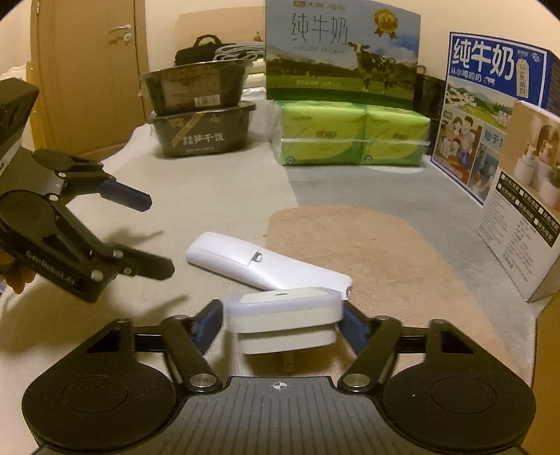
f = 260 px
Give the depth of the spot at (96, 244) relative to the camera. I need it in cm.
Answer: roughly 12.5 cm
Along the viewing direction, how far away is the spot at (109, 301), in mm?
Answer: roughly 191 mm
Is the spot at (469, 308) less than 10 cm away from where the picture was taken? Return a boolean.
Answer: false
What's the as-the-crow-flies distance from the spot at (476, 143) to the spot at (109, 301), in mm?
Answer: roughly 526 mm
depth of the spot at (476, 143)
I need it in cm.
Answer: roughly 31.1 cm
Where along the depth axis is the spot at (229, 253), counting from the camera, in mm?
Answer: roughly 215 mm
